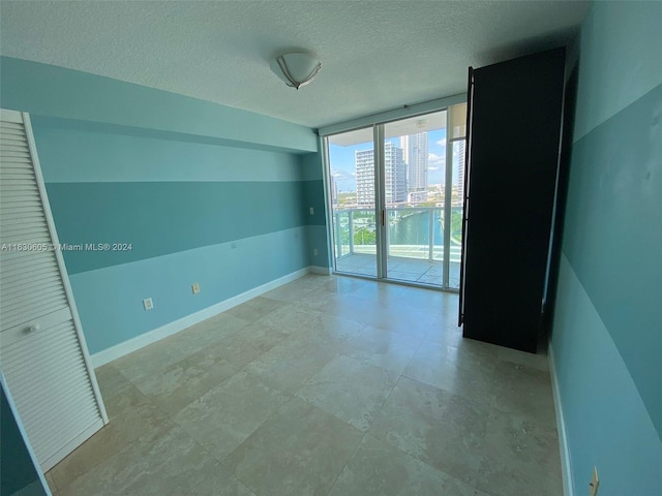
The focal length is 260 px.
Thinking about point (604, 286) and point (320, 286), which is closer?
point (604, 286)

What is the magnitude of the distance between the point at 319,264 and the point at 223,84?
3081mm

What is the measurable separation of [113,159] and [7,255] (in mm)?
1409

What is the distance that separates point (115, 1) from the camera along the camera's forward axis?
4.37 feet

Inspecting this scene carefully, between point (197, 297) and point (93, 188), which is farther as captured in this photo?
point (197, 297)

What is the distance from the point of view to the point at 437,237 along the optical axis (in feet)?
15.3

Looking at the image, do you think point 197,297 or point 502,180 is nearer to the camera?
point 502,180

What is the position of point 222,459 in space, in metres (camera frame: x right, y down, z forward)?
(-0.60, 1.17, 1.46)

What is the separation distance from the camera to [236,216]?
3.54m

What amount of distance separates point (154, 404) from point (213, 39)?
8.35 feet

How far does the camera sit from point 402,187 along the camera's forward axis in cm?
425

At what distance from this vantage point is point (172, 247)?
2.89 metres

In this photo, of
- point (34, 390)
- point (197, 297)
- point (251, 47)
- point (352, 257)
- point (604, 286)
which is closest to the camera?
point (604, 286)

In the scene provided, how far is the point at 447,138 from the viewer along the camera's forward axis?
3215 millimetres

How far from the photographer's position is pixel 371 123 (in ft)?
12.1

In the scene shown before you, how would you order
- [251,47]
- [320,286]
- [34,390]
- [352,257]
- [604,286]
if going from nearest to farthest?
[604,286] → [34,390] → [251,47] → [320,286] → [352,257]

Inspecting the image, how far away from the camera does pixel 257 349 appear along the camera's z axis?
249 cm

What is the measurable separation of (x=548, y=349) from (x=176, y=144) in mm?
4044

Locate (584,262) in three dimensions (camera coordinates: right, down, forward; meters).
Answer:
(1.23, 0.07, 1.27)

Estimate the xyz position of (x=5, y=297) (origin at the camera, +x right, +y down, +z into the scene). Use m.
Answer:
(-1.62, 0.24, 1.31)

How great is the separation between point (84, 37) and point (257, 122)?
5.88ft

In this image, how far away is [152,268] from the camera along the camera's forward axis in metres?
2.73

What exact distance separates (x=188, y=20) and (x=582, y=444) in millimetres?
2874
